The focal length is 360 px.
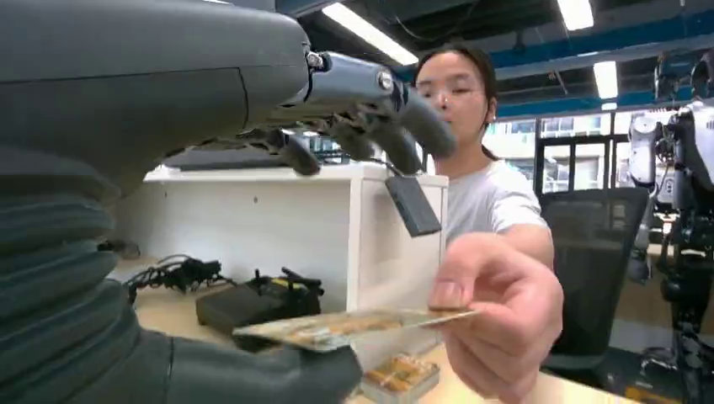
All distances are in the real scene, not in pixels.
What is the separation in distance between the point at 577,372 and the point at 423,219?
0.444m

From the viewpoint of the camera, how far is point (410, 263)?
0.460 metres

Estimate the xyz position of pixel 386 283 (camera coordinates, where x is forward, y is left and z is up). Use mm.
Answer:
(424, -28, -93)

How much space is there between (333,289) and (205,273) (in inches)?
10.54

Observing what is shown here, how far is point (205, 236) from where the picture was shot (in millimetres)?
821

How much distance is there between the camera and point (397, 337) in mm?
448

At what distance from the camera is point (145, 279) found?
62.9cm

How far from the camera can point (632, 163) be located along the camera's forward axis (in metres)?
1.348

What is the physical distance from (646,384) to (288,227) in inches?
65.18

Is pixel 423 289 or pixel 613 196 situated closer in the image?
pixel 423 289

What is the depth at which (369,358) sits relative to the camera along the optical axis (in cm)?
40.6

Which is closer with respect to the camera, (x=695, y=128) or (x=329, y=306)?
(x=329, y=306)

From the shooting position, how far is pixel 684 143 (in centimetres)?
127.0

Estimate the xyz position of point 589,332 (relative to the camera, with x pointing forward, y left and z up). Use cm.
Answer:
(69.0, -43.9, -24.9)

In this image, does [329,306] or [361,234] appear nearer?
[361,234]

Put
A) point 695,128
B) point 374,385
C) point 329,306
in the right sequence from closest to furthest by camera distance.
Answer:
point 374,385
point 329,306
point 695,128

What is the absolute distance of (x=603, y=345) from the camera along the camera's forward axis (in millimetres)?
674

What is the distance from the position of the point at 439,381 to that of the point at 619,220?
570 mm

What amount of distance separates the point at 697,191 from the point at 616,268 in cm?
97.0

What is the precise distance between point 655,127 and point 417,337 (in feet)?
4.495

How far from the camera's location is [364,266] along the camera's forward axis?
392mm

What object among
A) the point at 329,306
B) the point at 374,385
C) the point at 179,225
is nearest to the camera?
the point at 374,385

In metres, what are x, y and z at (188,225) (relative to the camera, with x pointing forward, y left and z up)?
(0.866, 0.421, -0.053)
